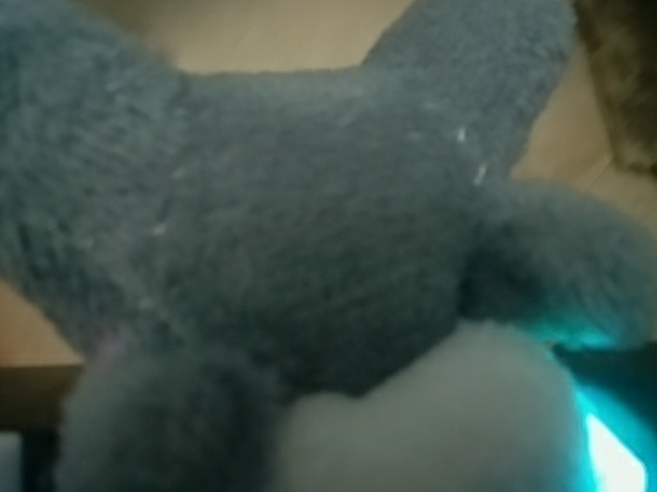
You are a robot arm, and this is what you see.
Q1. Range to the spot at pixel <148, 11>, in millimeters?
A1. About 155 mm.

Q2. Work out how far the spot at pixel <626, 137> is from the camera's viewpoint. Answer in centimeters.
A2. About 15.6 cm.

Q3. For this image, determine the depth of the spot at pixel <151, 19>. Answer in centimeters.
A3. About 15.6 cm.

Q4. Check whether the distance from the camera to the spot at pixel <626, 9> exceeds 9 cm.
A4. Yes.

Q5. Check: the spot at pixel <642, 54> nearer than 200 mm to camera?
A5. Yes.

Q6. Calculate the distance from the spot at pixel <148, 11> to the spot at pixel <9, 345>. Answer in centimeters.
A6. About 10.0 cm.

